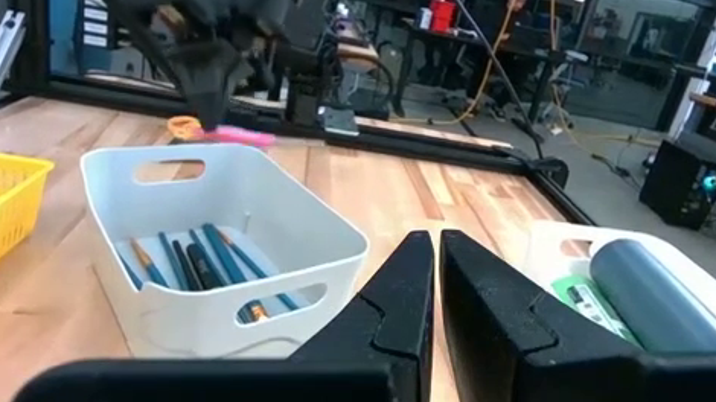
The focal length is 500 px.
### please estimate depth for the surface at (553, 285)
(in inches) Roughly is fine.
About 15 in.

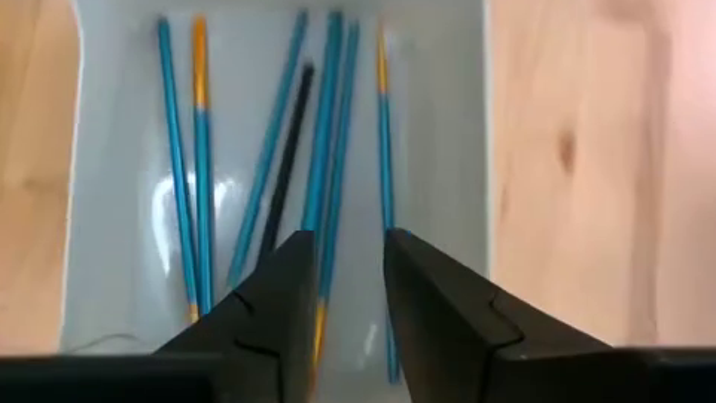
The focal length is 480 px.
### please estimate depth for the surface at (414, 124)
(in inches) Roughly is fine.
About 9 in.

